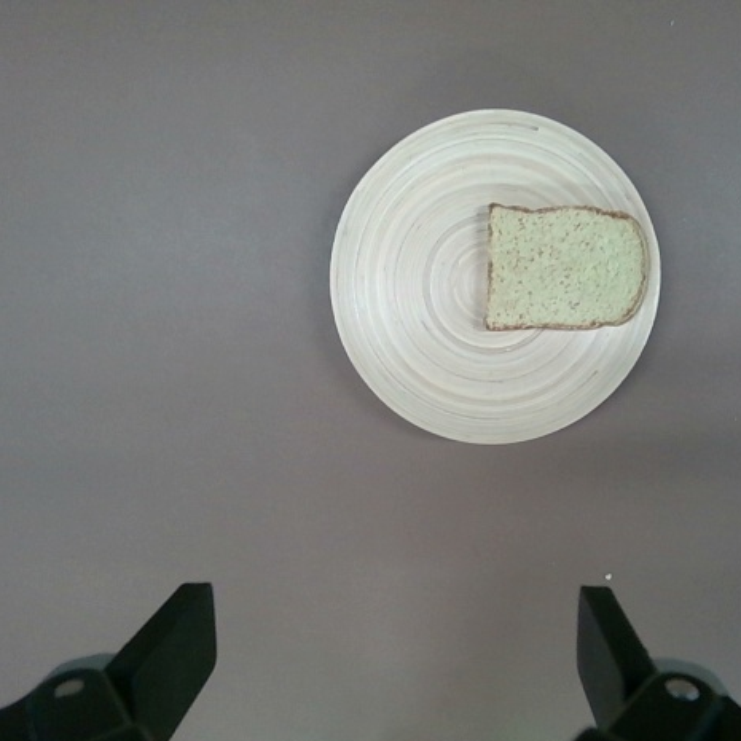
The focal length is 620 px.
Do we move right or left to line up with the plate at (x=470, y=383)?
Should be right.
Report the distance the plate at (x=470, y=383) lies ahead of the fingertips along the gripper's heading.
0.446 metres from the fingertips.
